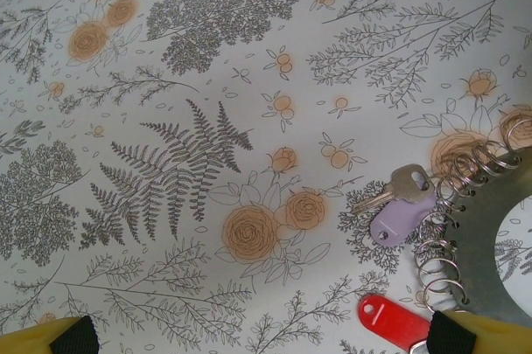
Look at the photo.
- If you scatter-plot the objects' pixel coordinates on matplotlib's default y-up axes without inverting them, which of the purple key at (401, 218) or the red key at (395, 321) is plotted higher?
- The red key.
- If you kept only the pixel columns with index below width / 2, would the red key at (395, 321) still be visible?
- No.
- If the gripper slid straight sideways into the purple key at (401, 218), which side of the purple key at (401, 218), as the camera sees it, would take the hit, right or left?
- Left.
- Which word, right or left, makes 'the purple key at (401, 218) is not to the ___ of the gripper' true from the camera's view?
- Left.
